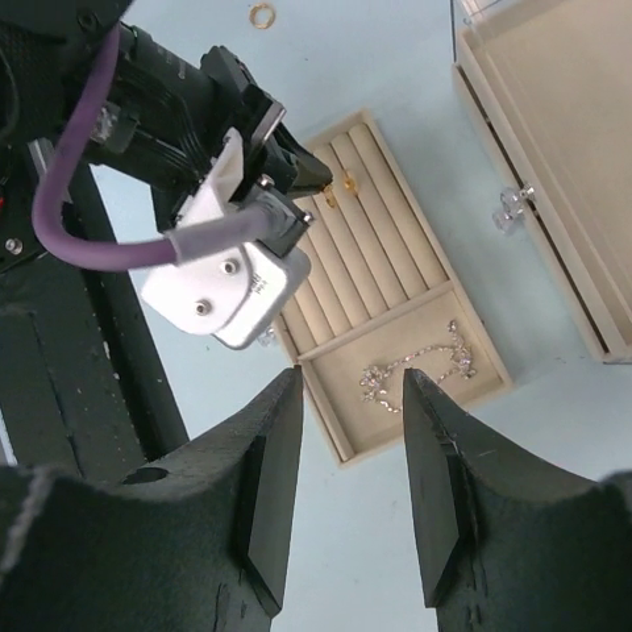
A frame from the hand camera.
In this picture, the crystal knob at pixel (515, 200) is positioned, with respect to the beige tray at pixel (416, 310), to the right.
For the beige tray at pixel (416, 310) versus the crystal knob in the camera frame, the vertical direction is down.
